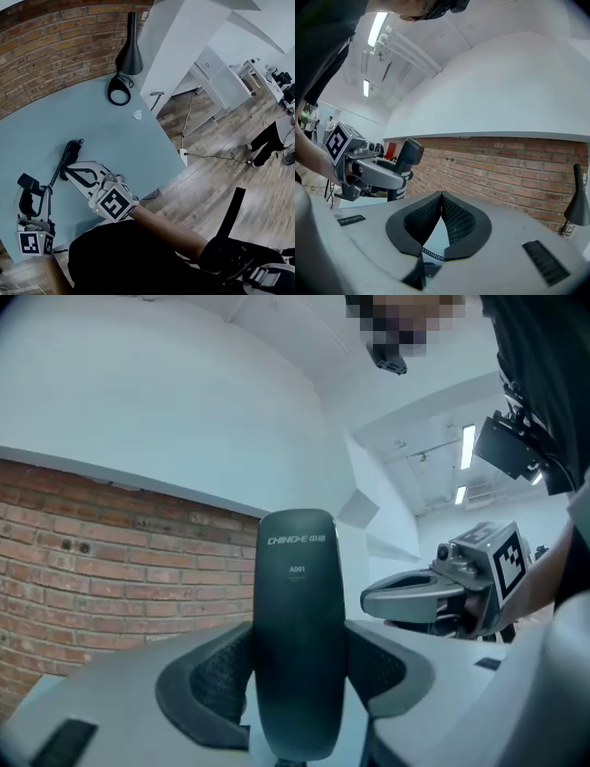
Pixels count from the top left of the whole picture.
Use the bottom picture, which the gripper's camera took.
For this image, determine the depth of the spot at column 354, row 609. [m] Answer: About 0.894 m.
How distant is the black plastic telephone handset seen at column 297, row 589 from the spot at column 354, row 609 in m? Answer: About 0.974 m.
Order the spot at column 367, row 535 and the black plastic telephone handset seen at column 297, row 589 by distance to the camera: which is closest? Answer: The black plastic telephone handset seen at column 297, row 589.
Can you tell how far the spot at column 380, row 608 is from the camera in m? Answer: About 0.143 m.
Checking: how far is the spot at column 318, row 544 from my camera right now in m? Answer: About 0.105 m.
